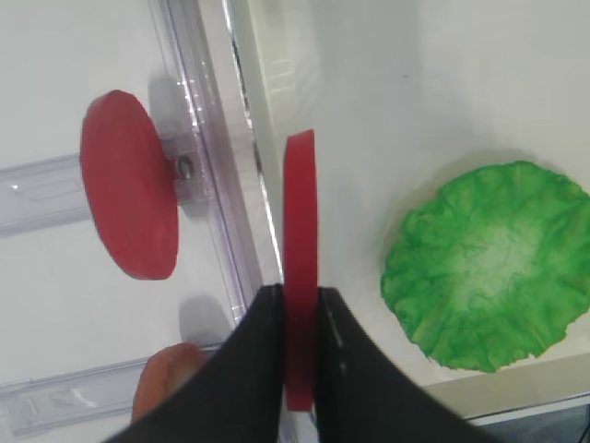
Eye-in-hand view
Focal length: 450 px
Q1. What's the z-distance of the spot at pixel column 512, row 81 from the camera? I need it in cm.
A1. approximately 23.0cm

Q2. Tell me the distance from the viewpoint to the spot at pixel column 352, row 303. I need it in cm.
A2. approximately 27.0cm

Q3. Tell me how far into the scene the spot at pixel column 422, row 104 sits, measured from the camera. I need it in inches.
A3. approximately 9.2in

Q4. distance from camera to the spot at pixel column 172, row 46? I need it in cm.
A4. approximately 21.9cm

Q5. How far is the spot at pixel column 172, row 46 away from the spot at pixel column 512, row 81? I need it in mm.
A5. approximately 169mm

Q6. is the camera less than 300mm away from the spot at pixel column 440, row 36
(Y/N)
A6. Y

